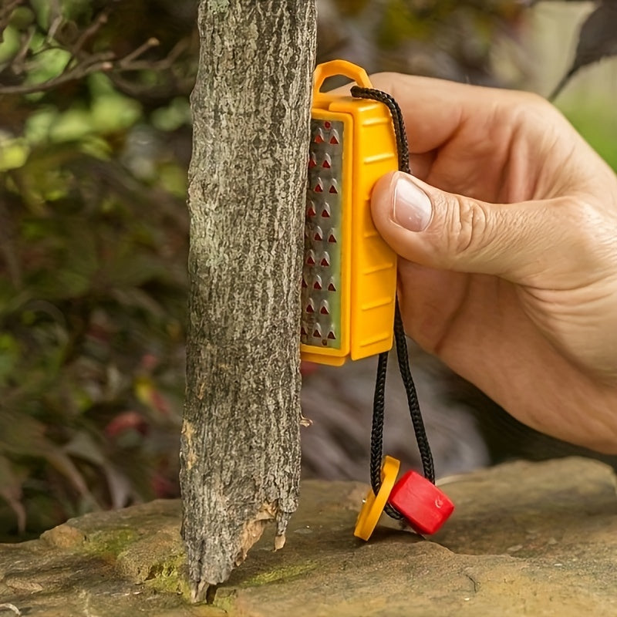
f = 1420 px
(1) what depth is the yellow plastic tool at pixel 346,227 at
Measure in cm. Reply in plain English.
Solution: Maybe 36.9 centimeters.
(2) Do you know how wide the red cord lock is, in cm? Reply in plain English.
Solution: Roughly 1.2 centimeters.
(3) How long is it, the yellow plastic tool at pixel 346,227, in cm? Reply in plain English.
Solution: Looks like 7.8 centimeters.
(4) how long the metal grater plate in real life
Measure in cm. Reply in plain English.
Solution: That's around 5.9 centimeters.
